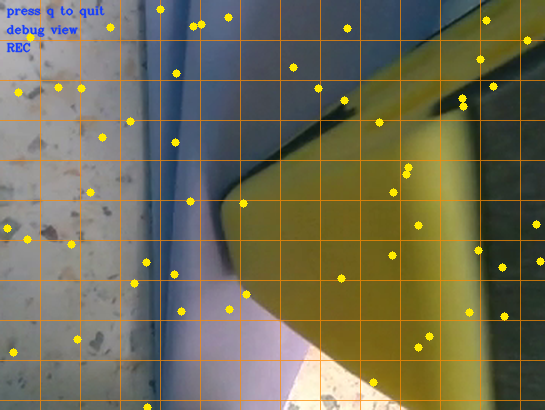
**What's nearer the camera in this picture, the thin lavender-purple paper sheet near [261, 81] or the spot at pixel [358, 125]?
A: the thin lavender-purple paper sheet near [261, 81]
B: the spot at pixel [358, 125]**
B

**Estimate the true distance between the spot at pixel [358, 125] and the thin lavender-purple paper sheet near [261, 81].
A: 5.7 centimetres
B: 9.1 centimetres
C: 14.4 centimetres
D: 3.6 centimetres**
D

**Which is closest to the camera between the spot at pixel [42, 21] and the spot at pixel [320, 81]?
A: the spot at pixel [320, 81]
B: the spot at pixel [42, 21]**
B

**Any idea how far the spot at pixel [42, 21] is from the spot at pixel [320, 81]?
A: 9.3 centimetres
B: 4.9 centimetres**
B

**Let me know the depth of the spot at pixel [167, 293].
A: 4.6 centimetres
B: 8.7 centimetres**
B

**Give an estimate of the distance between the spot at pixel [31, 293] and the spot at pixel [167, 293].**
2.0 centimetres

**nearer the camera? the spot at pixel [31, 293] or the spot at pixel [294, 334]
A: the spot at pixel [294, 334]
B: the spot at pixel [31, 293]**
B

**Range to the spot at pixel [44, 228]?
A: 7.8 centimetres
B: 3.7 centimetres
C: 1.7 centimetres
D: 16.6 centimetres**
A

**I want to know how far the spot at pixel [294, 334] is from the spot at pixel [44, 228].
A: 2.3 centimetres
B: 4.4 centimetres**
B

